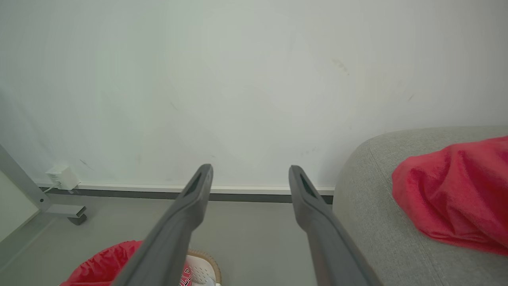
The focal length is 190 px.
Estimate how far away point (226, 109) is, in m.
0.514
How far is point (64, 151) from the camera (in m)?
0.714
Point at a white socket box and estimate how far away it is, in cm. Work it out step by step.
Location: (61, 176)
Edge pixels: (54, 166), (71, 190)
Apparent size = sqrt((71 - 54)^2 + (190 - 166)^2) = 29 px
Real size ≈ 11.8 cm
Depth = focal length * real size / apparent size = 190 * 11.8 / 29 = 77.3 cm
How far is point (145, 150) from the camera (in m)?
0.643
